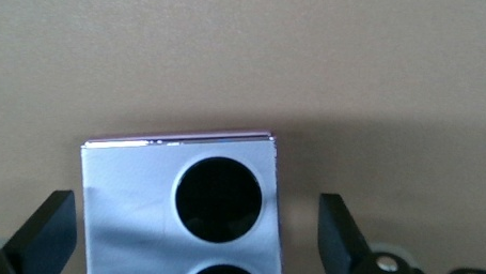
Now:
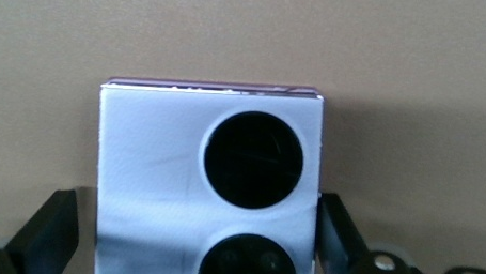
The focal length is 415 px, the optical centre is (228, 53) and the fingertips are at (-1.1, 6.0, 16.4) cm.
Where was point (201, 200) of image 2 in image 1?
[176, 239]
